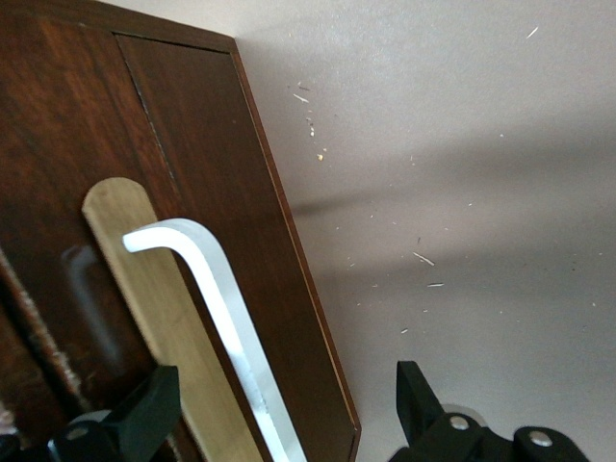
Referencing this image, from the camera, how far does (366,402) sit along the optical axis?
0.334m

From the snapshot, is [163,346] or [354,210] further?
[354,210]

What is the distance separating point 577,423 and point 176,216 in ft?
1.054

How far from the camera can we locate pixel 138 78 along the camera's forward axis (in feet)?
0.540

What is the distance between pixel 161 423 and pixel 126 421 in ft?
0.080

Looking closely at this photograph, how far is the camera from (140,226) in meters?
0.144

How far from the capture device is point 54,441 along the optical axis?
0.335 ft

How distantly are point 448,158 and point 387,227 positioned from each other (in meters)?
0.063

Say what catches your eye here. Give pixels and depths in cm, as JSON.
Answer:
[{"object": "white handle", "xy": [217, 289], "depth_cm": 13.3}]

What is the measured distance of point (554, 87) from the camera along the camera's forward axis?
210 millimetres

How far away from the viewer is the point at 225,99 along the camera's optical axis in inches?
9.18

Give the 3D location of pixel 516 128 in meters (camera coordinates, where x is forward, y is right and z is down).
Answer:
(0.223, 0.124, -0.064)

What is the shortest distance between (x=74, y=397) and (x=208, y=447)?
64 millimetres

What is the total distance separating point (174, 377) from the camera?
5.88 inches

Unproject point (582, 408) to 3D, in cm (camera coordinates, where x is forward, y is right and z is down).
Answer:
(27.3, 20.1, 12.8)

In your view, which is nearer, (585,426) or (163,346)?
(163,346)

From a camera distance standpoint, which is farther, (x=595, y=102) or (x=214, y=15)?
(x=214, y=15)

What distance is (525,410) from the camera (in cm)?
28.8
